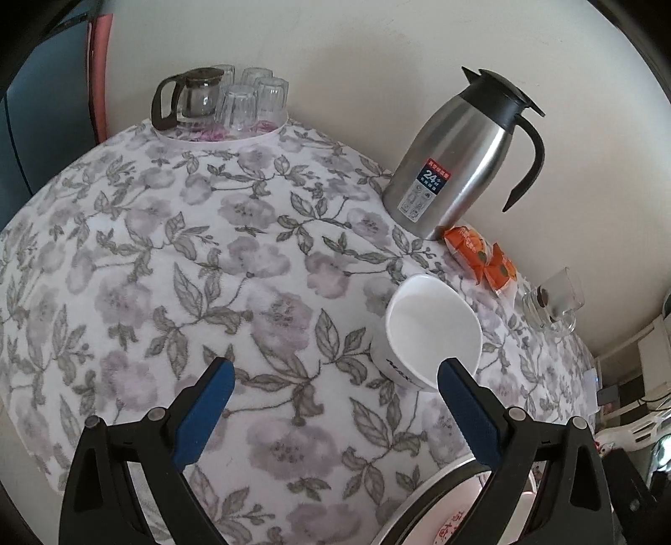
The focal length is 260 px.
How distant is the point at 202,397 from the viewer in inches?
3.00

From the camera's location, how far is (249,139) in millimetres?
360

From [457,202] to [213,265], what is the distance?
1.056 feet

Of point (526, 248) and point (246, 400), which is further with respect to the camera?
point (526, 248)

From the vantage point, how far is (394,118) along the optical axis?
15.65 inches

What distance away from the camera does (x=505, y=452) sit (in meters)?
0.050

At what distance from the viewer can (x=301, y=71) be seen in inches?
15.17

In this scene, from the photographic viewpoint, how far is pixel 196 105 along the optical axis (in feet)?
1.051

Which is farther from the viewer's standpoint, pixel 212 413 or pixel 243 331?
pixel 243 331

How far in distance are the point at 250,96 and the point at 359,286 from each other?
0.340 metres

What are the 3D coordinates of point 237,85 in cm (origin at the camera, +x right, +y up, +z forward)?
(-16.0, 33.5, 30.5)

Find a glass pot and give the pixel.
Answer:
[199,99]

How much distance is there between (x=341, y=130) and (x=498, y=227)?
37.9 cm

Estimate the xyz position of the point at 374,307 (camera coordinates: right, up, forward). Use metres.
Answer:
(0.045, -0.021, 0.284)

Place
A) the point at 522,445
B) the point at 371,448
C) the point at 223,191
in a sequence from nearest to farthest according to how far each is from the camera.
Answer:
1. the point at 522,445
2. the point at 371,448
3. the point at 223,191

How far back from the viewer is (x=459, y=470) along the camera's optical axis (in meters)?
0.154

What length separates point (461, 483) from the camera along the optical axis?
0.489ft
